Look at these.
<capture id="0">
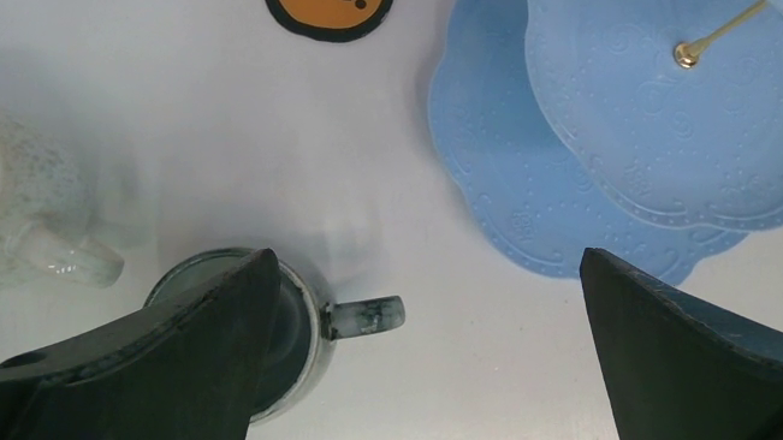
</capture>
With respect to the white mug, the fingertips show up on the right side of the frame.
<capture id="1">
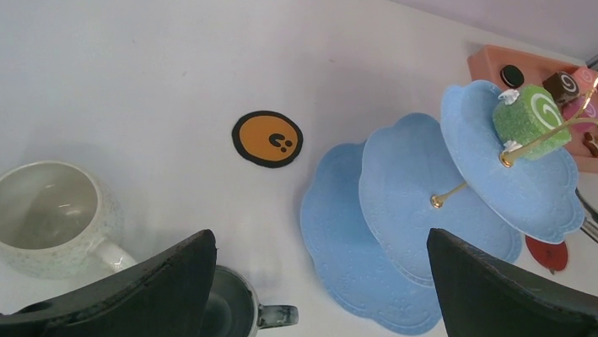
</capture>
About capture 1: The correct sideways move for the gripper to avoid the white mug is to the right.
